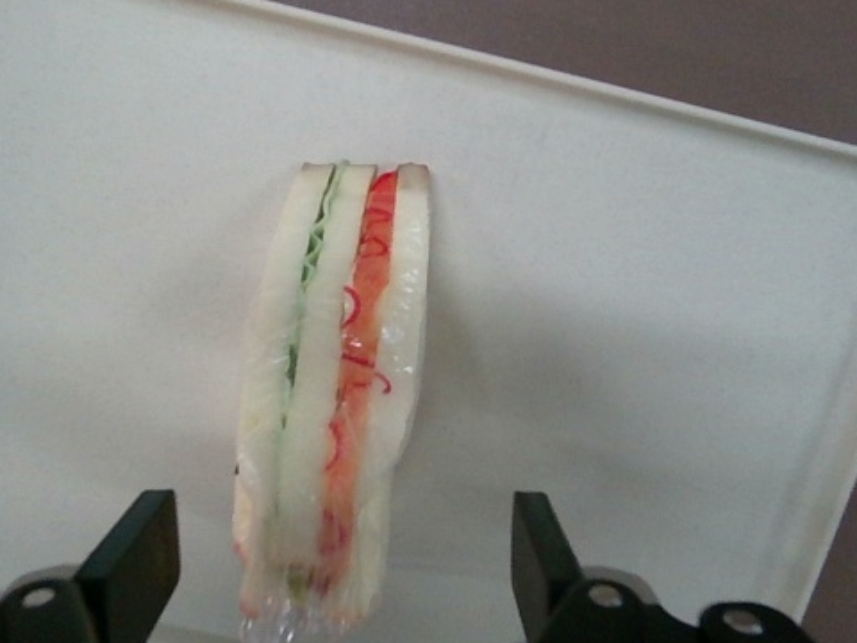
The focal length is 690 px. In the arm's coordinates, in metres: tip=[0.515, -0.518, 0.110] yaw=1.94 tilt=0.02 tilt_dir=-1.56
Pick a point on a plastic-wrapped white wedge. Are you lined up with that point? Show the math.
Plastic-wrapped white wedge: pixel (331, 386)
Spot straight below the gripper: (357, 469)
Offset right in the picture: about -0.008 m
Offset up in the picture: about 0.020 m
Picture right, in the arm's axes = (cos(yaw), sin(yaw)) = (cos(1.94), sin(1.94)) = (-0.361, 0.933)
Picture up, in the arm's axes = (-sin(yaw), cos(yaw)) = (-0.933, -0.361)
Move = offset right * picture right + offset up * picture up = -0.008 * (-0.361, 0.933) + 0.020 * (-0.933, -0.361) = (-0.016, -0.015) m
Target = tip + move = (0.515, -0.518) + (-0.016, -0.015) = (0.499, -0.533) m
Length of the move = sqrt((-0.016)^2 + (-0.015)^2) = 0.022 m
Lined up (within 0.02 m)? 0.022 >= 0.02, so no
